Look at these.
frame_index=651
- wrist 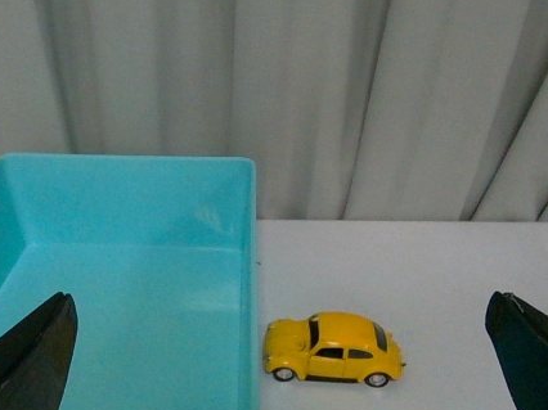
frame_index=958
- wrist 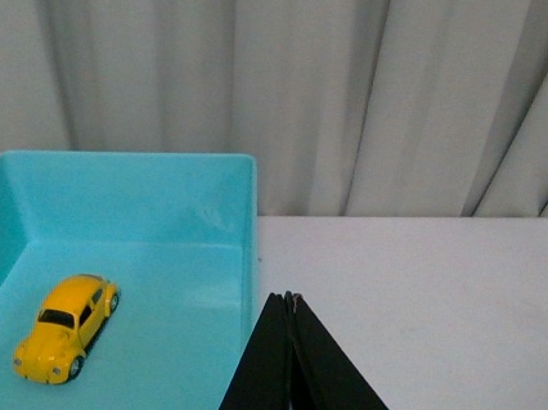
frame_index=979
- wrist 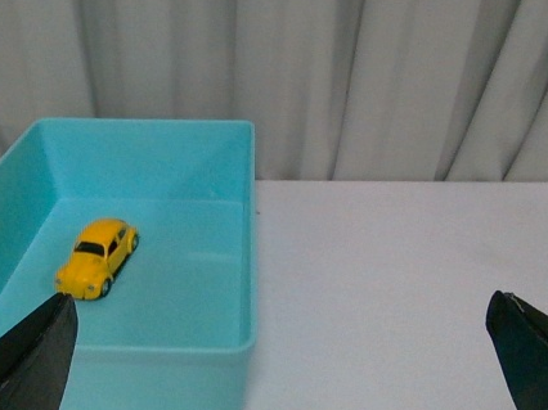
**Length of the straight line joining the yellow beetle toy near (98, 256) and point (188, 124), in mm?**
168

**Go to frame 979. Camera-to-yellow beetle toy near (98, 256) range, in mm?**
444

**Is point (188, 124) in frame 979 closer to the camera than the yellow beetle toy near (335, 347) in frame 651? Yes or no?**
No

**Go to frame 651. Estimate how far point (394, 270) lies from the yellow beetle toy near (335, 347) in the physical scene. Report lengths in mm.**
162

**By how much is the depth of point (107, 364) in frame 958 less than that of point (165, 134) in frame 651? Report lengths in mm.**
113

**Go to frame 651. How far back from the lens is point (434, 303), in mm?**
490

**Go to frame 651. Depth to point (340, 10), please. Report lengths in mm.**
448

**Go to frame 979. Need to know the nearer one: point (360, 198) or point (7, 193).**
point (7, 193)

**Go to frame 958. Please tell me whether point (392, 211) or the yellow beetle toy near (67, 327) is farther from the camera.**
point (392, 211)

